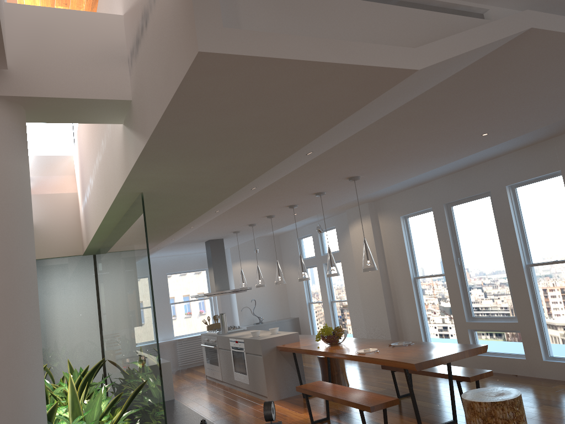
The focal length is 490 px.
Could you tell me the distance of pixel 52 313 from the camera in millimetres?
6079

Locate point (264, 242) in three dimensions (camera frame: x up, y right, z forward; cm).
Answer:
(-72, -44, 1177)

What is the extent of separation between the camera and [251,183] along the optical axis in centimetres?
355

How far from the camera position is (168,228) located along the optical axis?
5037mm

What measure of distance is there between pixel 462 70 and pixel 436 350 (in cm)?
293

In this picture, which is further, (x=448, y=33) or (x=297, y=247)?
(x=297, y=247)

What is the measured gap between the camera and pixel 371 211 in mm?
8449

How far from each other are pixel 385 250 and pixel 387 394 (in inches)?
109

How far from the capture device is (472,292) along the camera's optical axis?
678 centimetres

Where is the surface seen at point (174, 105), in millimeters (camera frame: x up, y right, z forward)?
(411, -415, 1882)

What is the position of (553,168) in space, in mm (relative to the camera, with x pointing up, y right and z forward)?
(489, 3054, 5521)

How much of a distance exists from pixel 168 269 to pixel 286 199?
20.2 ft

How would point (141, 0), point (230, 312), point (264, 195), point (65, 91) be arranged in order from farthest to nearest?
point (230, 312)
point (264, 195)
point (65, 91)
point (141, 0)

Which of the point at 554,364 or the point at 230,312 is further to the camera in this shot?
the point at 230,312

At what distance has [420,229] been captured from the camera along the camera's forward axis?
767 cm

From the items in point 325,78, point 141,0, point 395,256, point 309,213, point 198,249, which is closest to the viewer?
point 325,78

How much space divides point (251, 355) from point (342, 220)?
3439 mm

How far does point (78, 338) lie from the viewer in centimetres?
615

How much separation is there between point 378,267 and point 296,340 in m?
2.16

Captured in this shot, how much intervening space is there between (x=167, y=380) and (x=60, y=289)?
179 cm

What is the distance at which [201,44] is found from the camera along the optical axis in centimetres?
150

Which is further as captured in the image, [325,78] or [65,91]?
[65,91]

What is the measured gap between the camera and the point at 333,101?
2.09m
